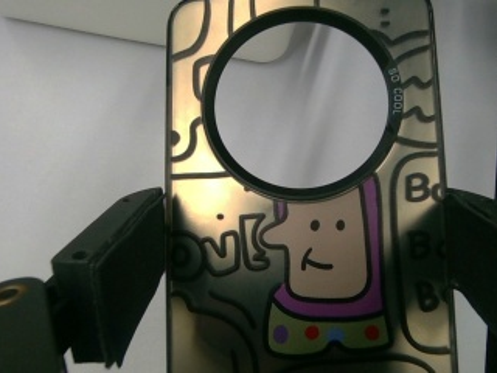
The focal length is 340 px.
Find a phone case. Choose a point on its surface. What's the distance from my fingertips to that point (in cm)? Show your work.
Where the fingertips would meet: pixel (294, 208), depth ≈ 11.4 cm
Phone case: pixel (308, 286), depth ≈ 8.4 cm
Forward = object depth − fingertip depth = 8.4 − 11.4 = -3.0 cm
Right of the fingertips ≈ 0.1 cm
Down from the fingertips ≈ 1.7 cm
Total distance = √(forward² + right² + down²) = √((-3.0)² + 0.1² + 1.7²) = 3.4 cm
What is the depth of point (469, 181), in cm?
20.7
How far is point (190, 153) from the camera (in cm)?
9.0
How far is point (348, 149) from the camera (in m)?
0.222
